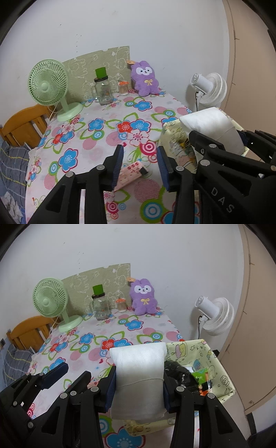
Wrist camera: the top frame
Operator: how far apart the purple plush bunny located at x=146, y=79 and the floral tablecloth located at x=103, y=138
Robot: About 37.1 cm.
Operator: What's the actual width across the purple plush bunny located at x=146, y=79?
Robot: About 12.3 cm.
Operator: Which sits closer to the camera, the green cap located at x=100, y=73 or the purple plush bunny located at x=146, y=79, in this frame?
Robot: The green cap.
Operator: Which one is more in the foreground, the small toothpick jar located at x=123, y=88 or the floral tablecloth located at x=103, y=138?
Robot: The floral tablecloth.
